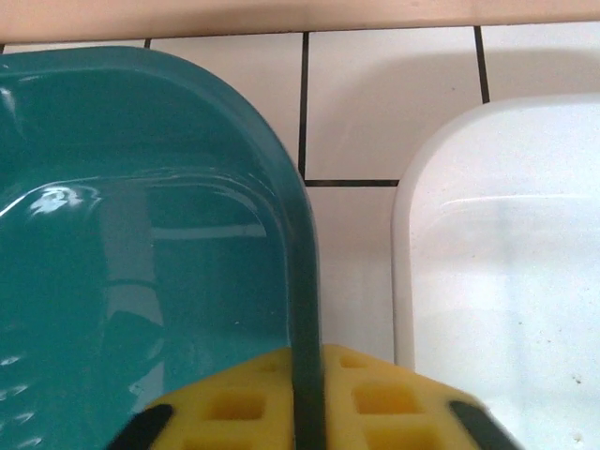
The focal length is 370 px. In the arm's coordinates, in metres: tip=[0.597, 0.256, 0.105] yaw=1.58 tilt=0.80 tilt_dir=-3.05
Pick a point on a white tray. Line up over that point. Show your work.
White tray: pixel (506, 281)
Where the gripper would land: (322, 361)
Offset right in the image ≈ 0.086 m
Offset up in the image ≈ 0.033 m
Image right, in the arm's axes = (cos(yaw), sin(yaw)) = (cos(1.58), sin(1.58)) = (-0.009, 1.000)
Image up, in the arm's axes = (-sin(yaw), cos(yaw)) = (-1.000, -0.009)
Move = offset right × image right + offset up × image up = 0.086 × (-0.009, 1.000) + 0.033 × (-1.000, -0.009) = (-0.034, 0.086) m
Goal = tip + move = (0.597, 0.256) + (-0.034, 0.086) = (0.563, 0.342) m
Distance to move = √((-0.034)² + 0.086²) = 0.092 m
Lined up already (within 0.02 m)? 0.092 ≥ 0.02, so no
